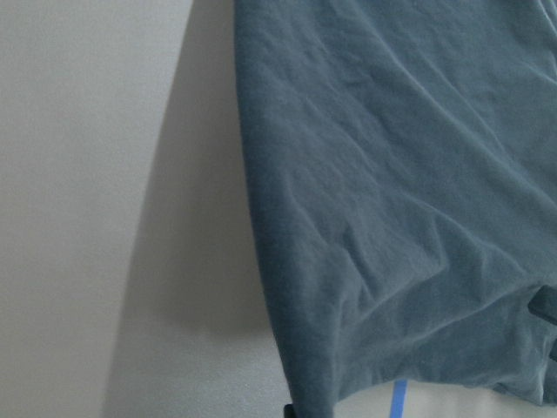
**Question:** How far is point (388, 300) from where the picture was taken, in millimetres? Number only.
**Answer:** 222

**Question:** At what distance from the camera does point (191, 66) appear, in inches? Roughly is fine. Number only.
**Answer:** 8

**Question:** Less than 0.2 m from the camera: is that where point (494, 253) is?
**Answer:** nope

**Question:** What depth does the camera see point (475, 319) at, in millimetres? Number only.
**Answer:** 273

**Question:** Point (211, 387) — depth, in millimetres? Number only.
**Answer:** 189

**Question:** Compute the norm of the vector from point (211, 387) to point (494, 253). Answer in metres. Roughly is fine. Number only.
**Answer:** 0.20

